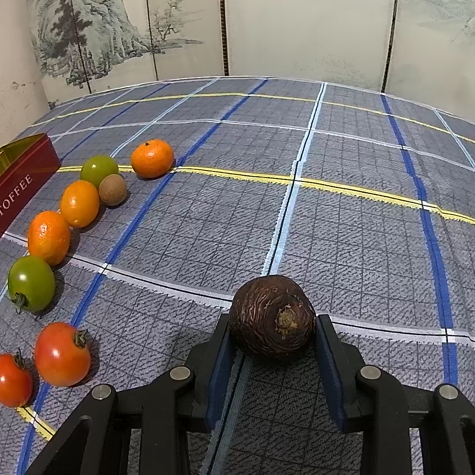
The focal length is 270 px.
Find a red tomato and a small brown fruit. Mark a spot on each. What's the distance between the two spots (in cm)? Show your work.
Red tomato: at (61, 352), depth: about 9.0 cm
Small brown fruit: at (271, 314), depth: about 10.3 cm
Difference across the image: about 10.1 cm
Depth difference = 10.3 - 9.0 = 1.3 cm
Total distance = sqrt(difference across the image^2 + depth difference^2) = sqrt(10.1^2 + 1.3^2) = 10.2 cm
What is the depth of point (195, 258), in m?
0.156
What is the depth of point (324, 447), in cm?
9.1
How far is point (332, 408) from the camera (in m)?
0.075
